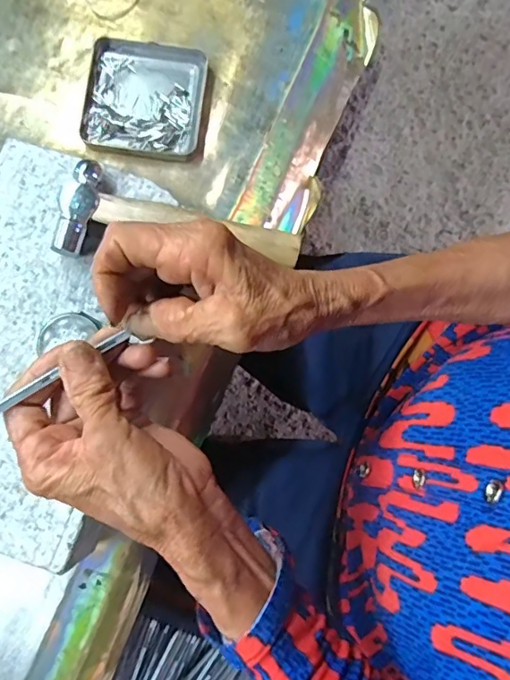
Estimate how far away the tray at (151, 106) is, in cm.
42.6
